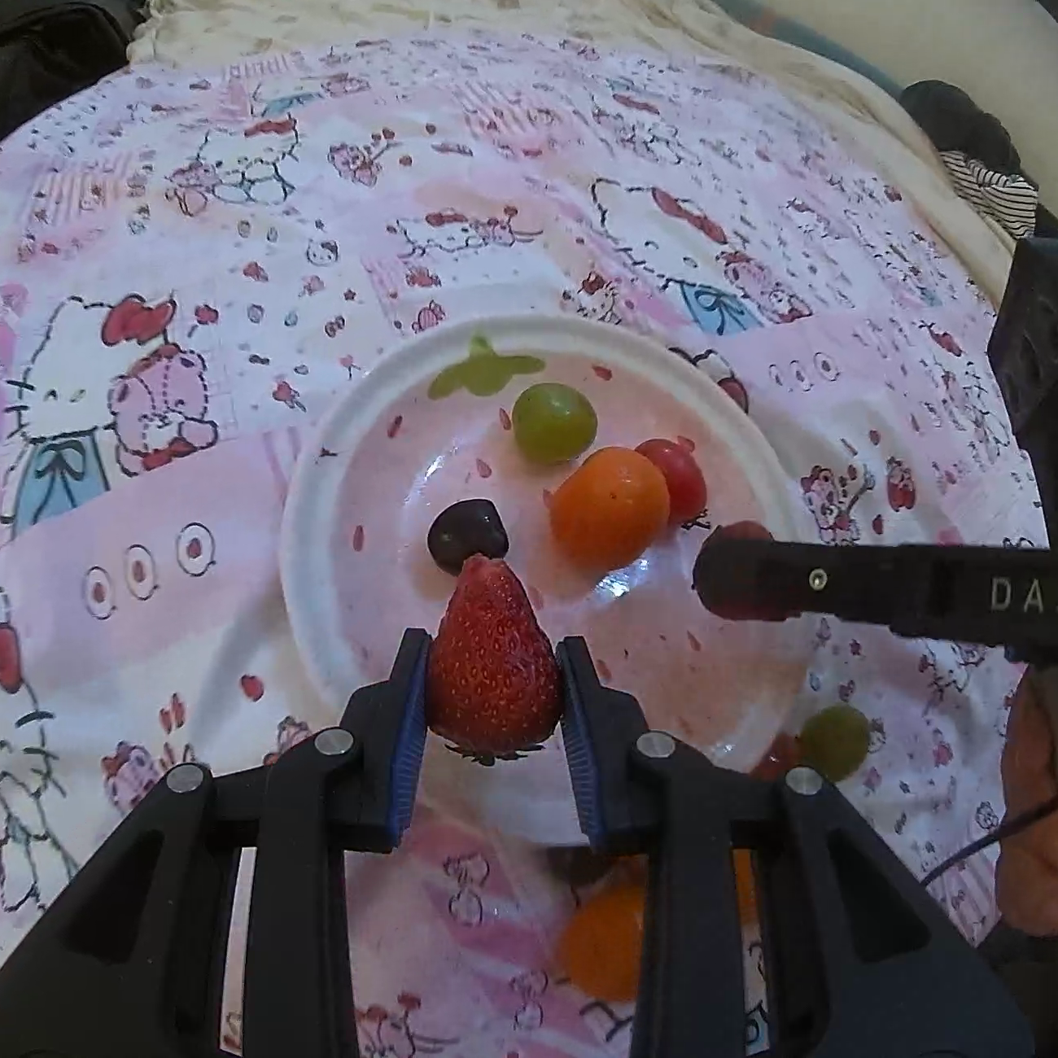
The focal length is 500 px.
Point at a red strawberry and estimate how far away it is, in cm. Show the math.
Position in the image: (493, 660)
Edge pixels: (430, 656), (553, 656)
Apparent size = 553 - 430 = 123 px
Actual size ≈ 2.6 cm
Distance from the camera = focal length · actual size / apparent size = 500 · 2.6 / 123 = 10.6 cm
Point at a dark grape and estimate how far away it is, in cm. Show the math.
Position in the image: (466, 534)
Edge pixels: (428, 550), (501, 522)
Apparent size = √((501 - 428)² + (550 - 522)²) = 78 px
Actual size ≈ 2.6 cm
Distance from the camera = focal length · actual size / apparent size = 500 · 2.6 / 78 = 16.7 cm
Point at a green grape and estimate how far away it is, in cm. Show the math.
Position in the image: (553, 421)
Edge pixels: (512, 424), (597, 424)
Apparent size = 597 - 512 = 85 px
Actual size ≈ 3.2 cm
Distance from the camera = focal length · actual size / apparent size = 500 · 3.2 / 85 = 18.8 cm
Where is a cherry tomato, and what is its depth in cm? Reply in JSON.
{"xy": [676, 483], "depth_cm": 18.1}
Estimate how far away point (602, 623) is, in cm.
17.9
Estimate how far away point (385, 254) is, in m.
0.21
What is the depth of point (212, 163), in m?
0.23
